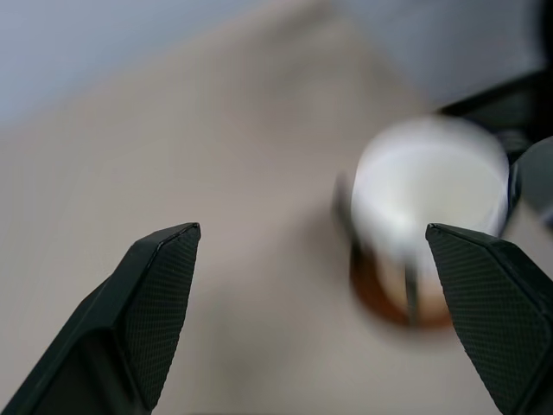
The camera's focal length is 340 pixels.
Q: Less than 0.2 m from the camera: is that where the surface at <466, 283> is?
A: yep
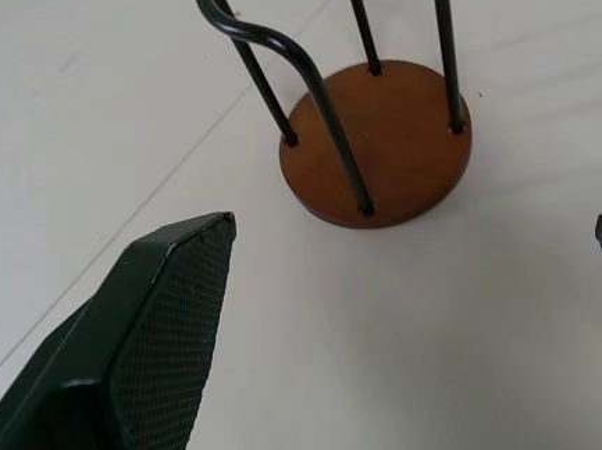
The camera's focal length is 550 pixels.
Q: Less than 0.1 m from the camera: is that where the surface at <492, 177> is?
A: nope
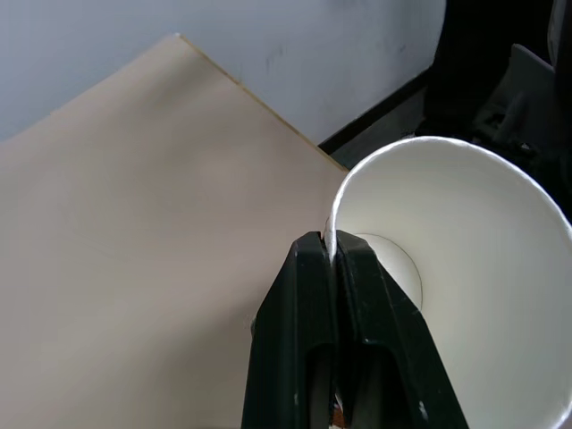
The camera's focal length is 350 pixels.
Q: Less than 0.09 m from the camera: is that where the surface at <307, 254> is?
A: yep
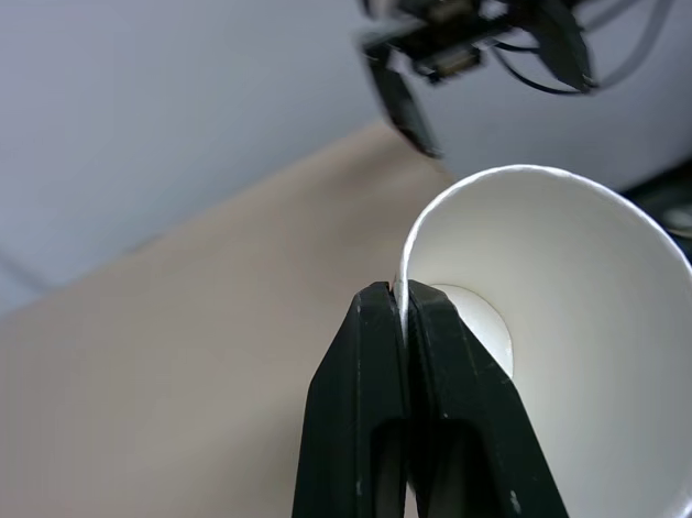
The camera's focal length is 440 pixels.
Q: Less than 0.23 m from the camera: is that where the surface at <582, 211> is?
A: yep
